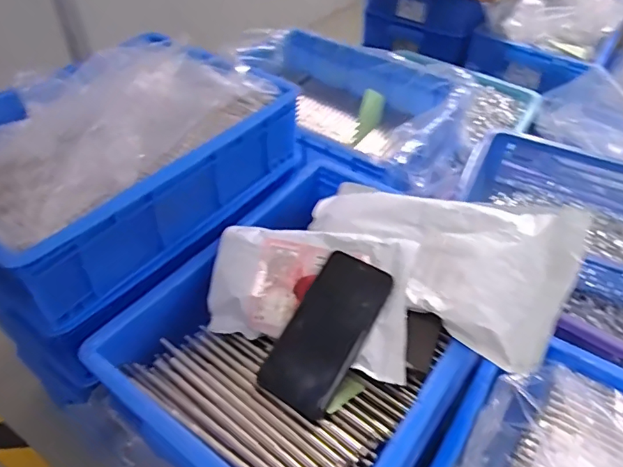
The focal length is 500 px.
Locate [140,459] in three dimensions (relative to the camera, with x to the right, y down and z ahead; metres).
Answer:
(-0.185, 0.243, 0.532)

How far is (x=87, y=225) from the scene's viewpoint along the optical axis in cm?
45.2

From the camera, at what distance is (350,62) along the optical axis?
958mm

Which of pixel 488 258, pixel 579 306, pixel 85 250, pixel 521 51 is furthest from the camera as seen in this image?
pixel 521 51

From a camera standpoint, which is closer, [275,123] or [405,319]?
[405,319]

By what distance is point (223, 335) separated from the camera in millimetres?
530

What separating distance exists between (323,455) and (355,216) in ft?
0.845

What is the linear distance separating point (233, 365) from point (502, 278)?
0.286 metres

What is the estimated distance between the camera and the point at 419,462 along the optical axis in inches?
20.18

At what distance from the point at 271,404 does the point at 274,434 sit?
0.028 metres

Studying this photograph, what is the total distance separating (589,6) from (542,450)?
110.1 cm

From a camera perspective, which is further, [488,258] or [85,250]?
[488,258]

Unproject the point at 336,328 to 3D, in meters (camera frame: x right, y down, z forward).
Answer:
(0.025, 0.096, 0.504)

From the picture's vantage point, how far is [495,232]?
0.538 m

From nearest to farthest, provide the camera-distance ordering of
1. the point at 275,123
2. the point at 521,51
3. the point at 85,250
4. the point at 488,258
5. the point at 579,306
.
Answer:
the point at 85,250 < the point at 488,258 < the point at 275,123 < the point at 579,306 < the point at 521,51

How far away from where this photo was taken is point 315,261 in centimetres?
54.3

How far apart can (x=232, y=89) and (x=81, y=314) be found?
1.068ft

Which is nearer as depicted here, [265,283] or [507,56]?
[265,283]

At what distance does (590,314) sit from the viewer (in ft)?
2.333

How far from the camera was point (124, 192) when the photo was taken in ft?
1.579

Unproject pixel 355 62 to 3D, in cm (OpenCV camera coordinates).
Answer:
(8.4, -32.6, 95.5)

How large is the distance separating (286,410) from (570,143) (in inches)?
34.68

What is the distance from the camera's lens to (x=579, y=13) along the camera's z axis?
3.912ft
